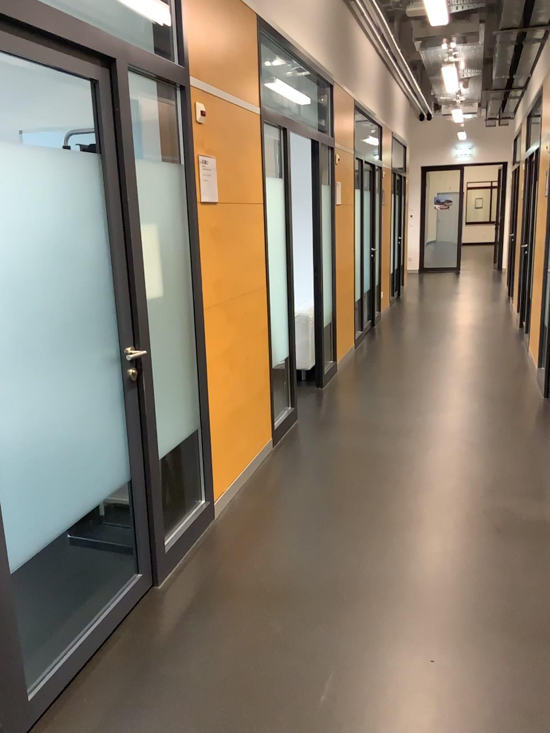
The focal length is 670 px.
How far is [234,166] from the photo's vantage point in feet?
11.8

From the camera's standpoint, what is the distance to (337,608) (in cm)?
260

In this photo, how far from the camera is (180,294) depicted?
3.02 m

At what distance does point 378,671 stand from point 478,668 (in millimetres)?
339

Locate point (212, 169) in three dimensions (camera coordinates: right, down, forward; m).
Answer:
(-0.31, -0.98, 3.33)

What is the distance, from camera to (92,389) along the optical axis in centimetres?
238

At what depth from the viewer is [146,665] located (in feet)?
7.58

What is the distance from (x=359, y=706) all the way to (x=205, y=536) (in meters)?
1.33

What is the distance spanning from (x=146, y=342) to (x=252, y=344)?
1.39 meters

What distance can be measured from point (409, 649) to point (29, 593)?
5.07ft

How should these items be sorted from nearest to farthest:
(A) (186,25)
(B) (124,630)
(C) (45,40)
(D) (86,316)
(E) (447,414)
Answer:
1. (C) (45,40)
2. (D) (86,316)
3. (B) (124,630)
4. (A) (186,25)
5. (E) (447,414)

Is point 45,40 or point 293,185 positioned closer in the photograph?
point 45,40

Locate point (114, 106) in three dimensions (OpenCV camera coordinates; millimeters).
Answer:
(-564, -914, 2347)

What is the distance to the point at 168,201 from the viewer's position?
292 centimetres

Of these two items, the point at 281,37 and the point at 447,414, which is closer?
the point at 281,37

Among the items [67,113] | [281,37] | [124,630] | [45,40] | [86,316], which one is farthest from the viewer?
[281,37]

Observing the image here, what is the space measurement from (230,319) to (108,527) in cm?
125

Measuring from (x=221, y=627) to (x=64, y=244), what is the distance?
4.91ft

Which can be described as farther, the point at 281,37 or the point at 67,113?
the point at 281,37

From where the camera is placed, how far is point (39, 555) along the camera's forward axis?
3.01 m

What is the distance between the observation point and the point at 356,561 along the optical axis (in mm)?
2953

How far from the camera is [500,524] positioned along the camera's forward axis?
10.6 feet

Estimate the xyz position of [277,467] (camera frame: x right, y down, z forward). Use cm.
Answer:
(2, 62, 407)
